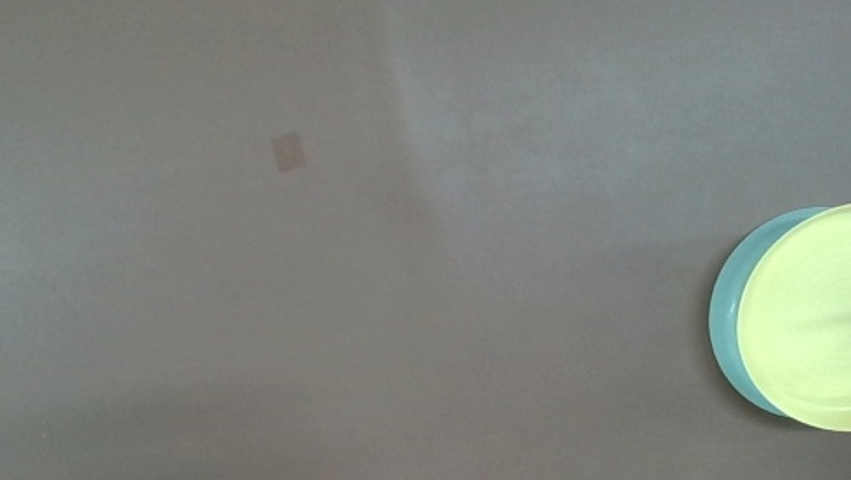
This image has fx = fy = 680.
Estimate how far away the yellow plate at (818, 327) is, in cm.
55.5
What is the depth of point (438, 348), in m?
0.579
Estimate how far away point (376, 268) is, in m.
0.574
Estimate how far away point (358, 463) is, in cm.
59.2
